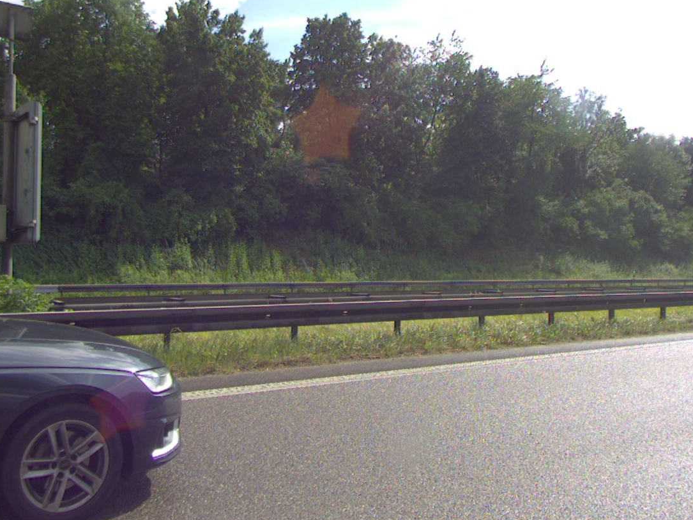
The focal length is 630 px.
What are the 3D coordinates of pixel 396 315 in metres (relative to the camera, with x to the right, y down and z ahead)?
(0.77, 0.86, 10.47)

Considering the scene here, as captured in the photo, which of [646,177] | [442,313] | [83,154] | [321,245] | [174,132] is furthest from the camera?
[646,177]

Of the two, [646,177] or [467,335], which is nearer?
[467,335]

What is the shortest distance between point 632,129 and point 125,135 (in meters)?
60.1

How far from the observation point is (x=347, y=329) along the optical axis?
31.4ft

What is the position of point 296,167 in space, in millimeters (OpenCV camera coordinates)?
(-3432, -5912, 41763)

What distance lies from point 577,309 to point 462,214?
114ft

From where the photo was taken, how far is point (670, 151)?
84372 mm

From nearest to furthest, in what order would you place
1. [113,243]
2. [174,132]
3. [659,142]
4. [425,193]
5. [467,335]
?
[467,335] < [113,243] < [174,132] < [425,193] < [659,142]

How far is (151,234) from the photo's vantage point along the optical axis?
1383 inches

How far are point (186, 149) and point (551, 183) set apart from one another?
1625 inches

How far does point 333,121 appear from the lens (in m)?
50.6

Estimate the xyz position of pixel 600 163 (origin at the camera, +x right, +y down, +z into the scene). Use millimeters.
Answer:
(27413, -10245, 73719)

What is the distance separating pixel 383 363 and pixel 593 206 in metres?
58.1

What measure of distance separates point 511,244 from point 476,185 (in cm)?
609

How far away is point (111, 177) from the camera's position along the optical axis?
33127 mm

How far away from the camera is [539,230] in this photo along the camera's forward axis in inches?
2267

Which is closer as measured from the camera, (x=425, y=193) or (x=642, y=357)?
(x=642, y=357)

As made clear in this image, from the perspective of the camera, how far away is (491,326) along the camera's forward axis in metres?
11.2

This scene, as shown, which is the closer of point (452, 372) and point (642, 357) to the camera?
point (452, 372)

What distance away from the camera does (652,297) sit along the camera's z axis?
14.6 meters

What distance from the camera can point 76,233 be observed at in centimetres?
3191

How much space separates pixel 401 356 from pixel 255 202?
1243 inches
